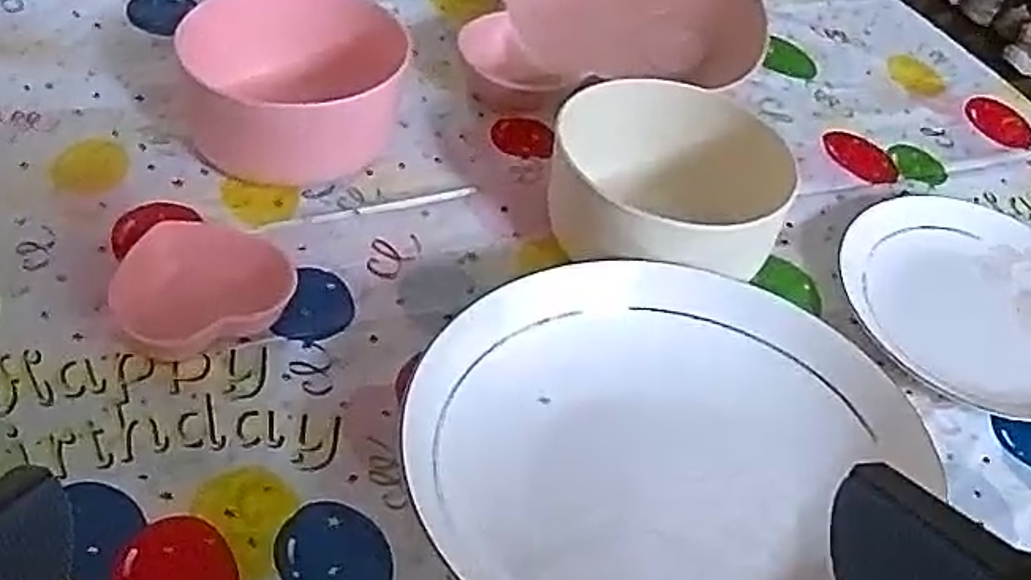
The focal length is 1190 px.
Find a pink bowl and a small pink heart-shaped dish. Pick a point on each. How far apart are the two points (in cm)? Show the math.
Pink bowl: pixel (294, 71), depth ≈ 59.7 cm
Small pink heart-shaped dish: pixel (198, 285), depth ≈ 47.6 cm
Offset in the image plane ≈ 10.2 cm
Depth offset = 59.7 - 47.6 = 12.1 cm
Distance = √(offset in the image plane² + depth offset²) = √(10.2² + 12.1²) = 15.8 cm
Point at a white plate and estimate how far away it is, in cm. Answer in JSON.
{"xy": [971, 299], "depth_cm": 55.1}
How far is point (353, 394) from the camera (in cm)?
46.2
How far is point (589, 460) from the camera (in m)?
0.447
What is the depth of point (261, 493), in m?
0.418
